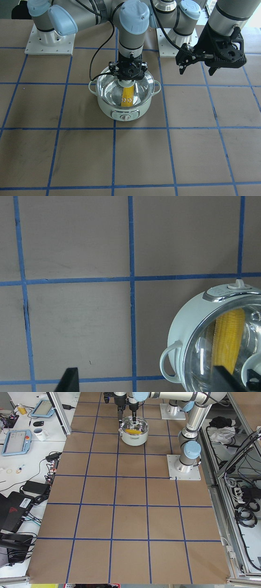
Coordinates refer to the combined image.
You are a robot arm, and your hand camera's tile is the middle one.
range to the pot at 186,321 (centimetres):
41
camera-to-surface at 18,295 distance (centimetres):
48
the surface at 95,270 depth (from camera) (centimetres):
48
